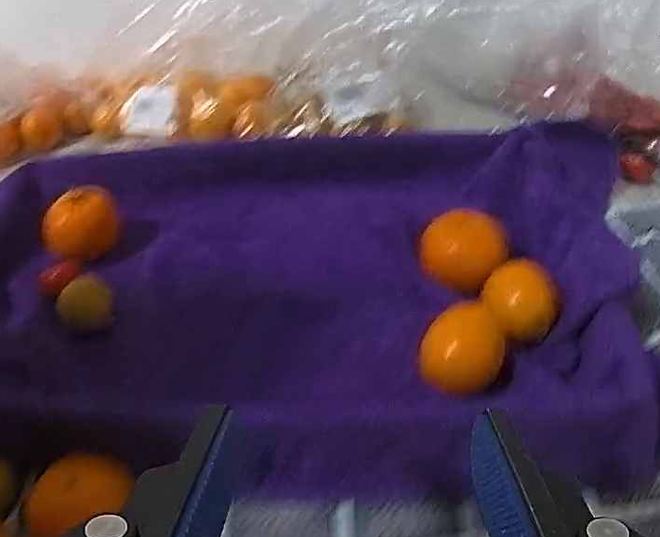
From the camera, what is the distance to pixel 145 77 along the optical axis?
0.427 m

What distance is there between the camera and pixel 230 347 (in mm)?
242

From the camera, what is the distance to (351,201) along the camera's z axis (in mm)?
325

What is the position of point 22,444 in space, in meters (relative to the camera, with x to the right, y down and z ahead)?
(-0.114, 0.064, 0.183)

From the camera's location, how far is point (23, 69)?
0.407m

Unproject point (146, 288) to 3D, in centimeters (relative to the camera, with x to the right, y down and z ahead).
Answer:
(-9.3, 1.0, 27.9)

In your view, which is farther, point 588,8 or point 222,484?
point 588,8

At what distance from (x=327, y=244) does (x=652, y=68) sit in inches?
11.63

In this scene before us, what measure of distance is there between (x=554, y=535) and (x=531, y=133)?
0.926 feet

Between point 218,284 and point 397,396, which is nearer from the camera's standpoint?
point 397,396

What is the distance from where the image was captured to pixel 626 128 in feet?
1.125

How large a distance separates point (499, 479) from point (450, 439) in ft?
0.259

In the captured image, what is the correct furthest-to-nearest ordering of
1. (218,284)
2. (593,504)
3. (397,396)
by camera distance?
(218,284) > (397,396) > (593,504)

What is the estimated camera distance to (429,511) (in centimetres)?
17.7

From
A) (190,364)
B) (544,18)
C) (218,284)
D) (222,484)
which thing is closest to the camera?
(222,484)

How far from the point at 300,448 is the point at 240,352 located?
0.076 metres

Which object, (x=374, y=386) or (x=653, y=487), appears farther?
(x=374, y=386)

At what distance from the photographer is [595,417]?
0.534ft

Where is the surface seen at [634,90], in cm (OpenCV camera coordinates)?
(23.0, -13.6, 37.7)

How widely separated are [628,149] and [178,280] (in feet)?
0.954

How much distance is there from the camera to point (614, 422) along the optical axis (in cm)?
16.3

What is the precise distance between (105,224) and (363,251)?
0.455 ft

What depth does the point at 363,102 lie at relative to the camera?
382mm
